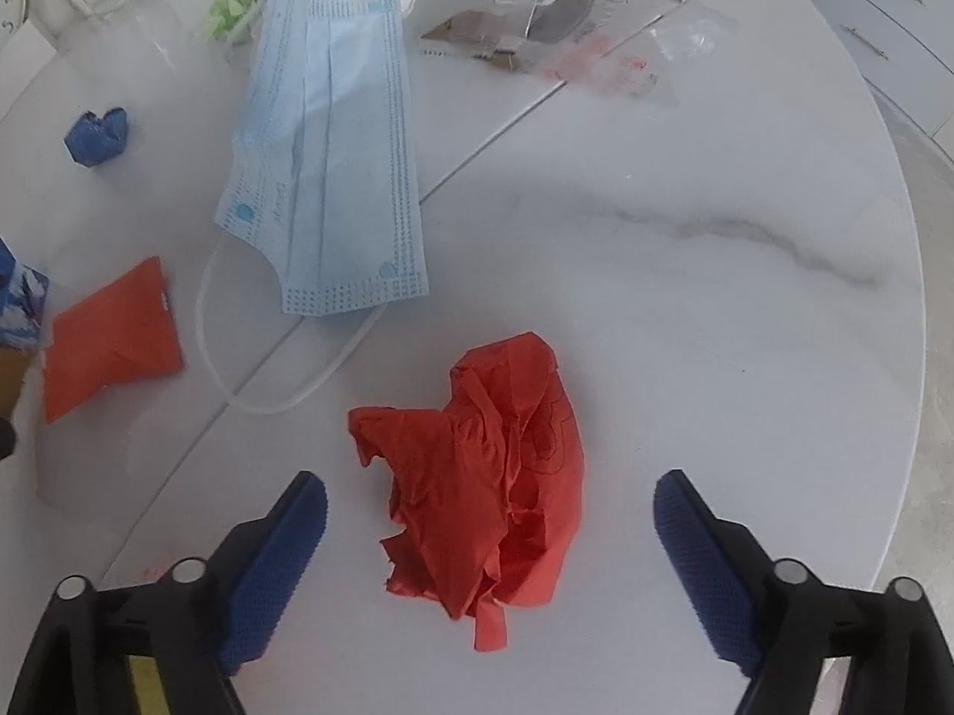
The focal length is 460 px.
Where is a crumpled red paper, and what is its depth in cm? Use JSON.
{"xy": [491, 431], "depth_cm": 10.6}
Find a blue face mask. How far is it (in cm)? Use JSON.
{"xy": [333, 160], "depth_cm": 16.6}
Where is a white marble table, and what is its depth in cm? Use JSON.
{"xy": [716, 325], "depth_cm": 13.6}
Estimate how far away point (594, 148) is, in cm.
15.7
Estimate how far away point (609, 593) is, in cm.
12.0
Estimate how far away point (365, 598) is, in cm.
12.6
